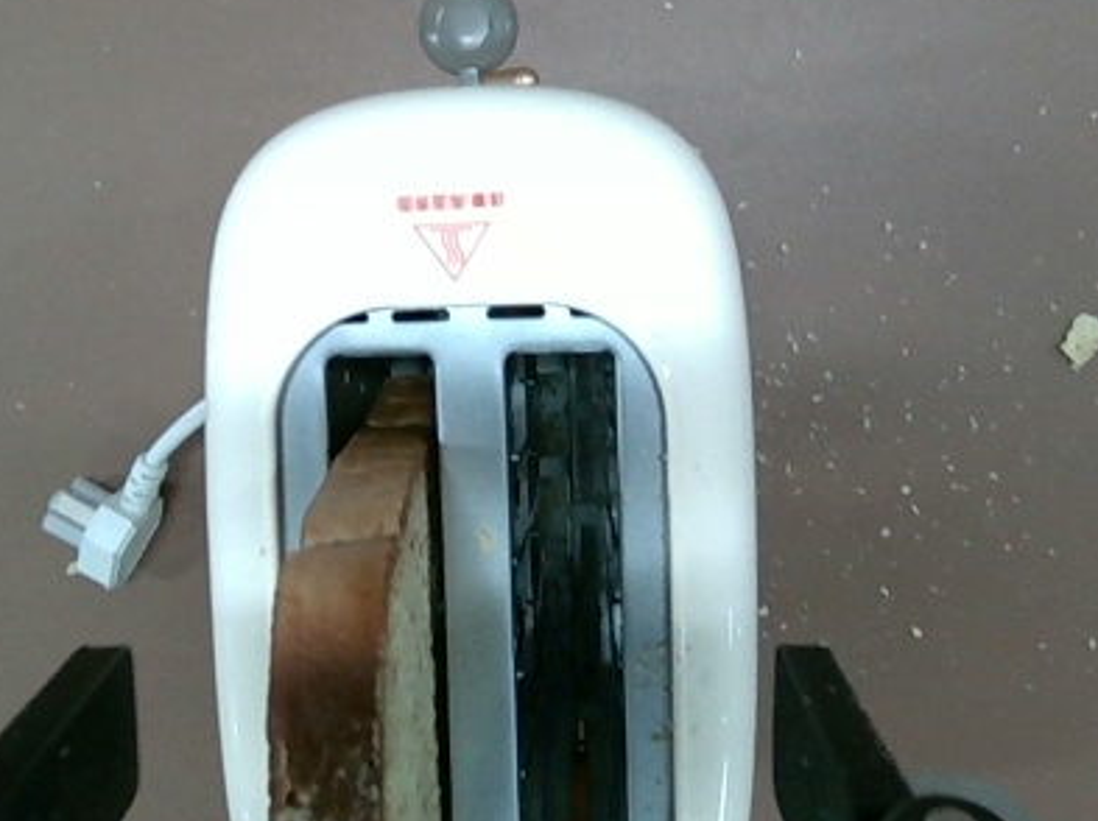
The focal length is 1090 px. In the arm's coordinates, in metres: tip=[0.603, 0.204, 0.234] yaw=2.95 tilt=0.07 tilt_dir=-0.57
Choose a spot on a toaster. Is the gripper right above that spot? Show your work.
Toaster: pixel (476, 417)
Where the gripper would land: (508, 506)
Offset right in the picture ≈ -0.007 m
Offset up in the picture ≈ 0.021 m
Picture right, in the arm's axes = (cos(yaw), sin(yaw)) = (cos(2.95), sin(2.95)) = (-0.982, 0.190)
Picture up, in the arm's axes = (-sin(yaw), cos(yaw)) = (-0.190, -0.982)
Move = offset right · picture right + offset up · picture up = -0.007 · (-0.982, 0.190) + 0.021 · (-0.190, -0.982) = (0.003, -0.022) m
New position = tip + move = (0.603, 0.204) + (0.003, -0.022) = (0.606, 0.182) m
Length of the move = √(0.003² + (-0.022)²) = 0.022 m
Lined up (within 0.02 m)? 0.022 ≥ 0.02, so no
